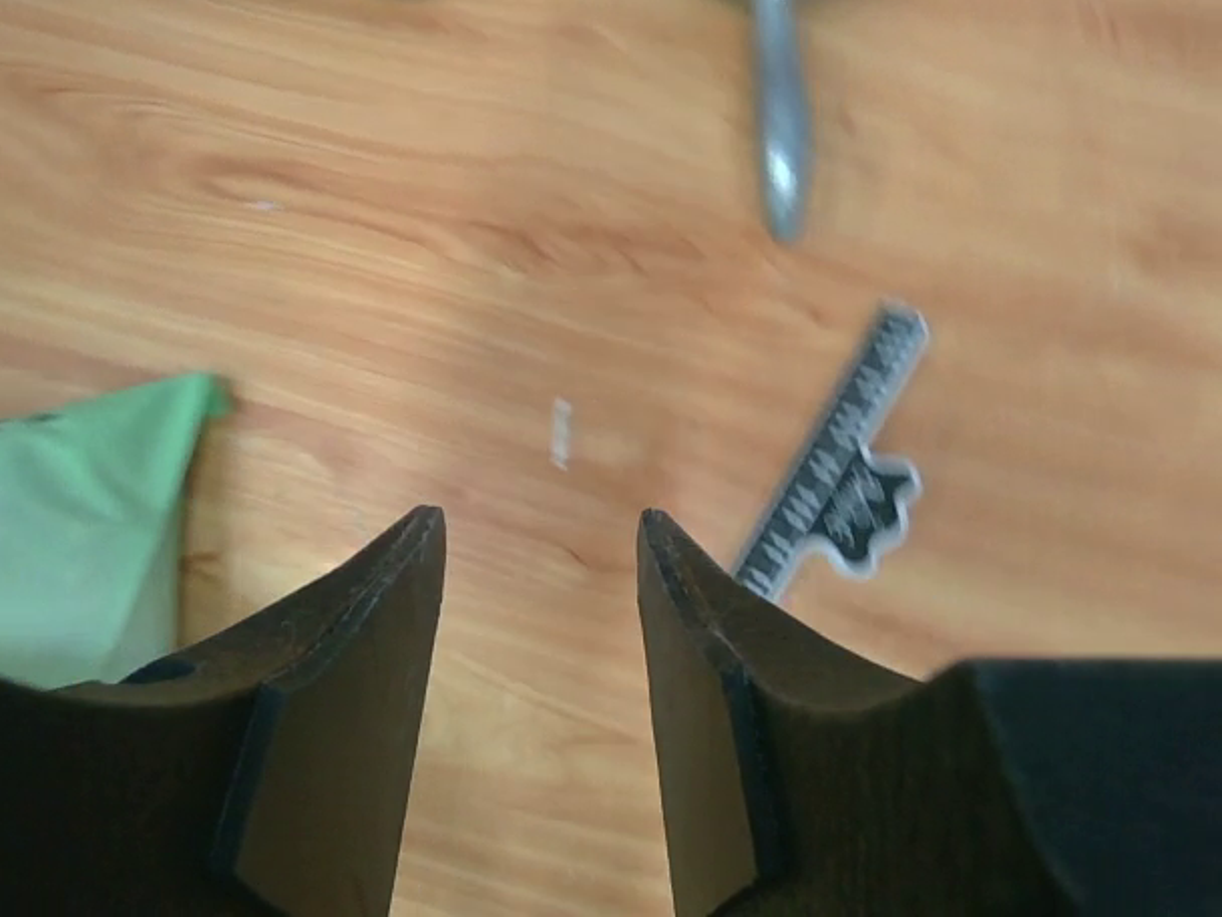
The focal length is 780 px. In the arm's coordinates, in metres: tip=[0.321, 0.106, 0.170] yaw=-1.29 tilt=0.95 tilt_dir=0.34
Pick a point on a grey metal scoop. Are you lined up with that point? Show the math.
Grey metal scoop: at (776, 57)
Going straight down, the gripper lands at: (590, 513)
Error right in the image ≈ 0.069 m
Error up in the image ≈ 0.158 m
Image right, in the arm's axes = (cos(yaw), sin(yaw)) = (cos(-1.29), sin(-1.29)) = (0.277, -0.961)
Image up, in the arm's axes = (-sin(yaw), cos(yaw)) = (0.961, 0.277)
Move = error right × image right + error up × image up = 0.069 × (0.277, -0.961) + 0.158 × (0.961, 0.277) = (0.171, -0.023) m
New position = tip + move = (0.321, 0.106) + (0.171, -0.023) = (0.492, 0.083) m
Distance to move = √(0.171² + (-0.023)²) = 0.173 m
Lined up (within 0.02 m)? 0.173 ≥ 0.02, so no
